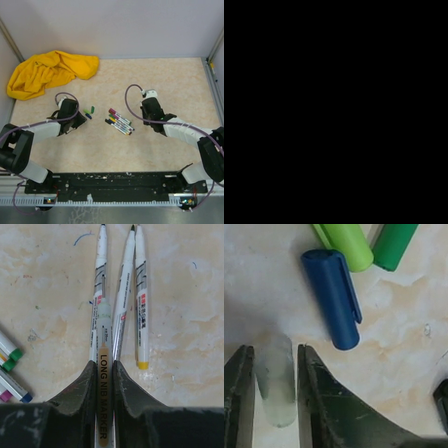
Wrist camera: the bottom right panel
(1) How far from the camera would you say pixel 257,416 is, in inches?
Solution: 6.4 inches
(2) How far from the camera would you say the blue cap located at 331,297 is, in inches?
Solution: 6.0 inches
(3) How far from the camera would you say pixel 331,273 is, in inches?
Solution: 5.8 inches
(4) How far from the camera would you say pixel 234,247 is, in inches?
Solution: 5.3 inches
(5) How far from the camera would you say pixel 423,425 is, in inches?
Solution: 9.0 inches
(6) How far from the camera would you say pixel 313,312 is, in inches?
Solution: 6.4 inches
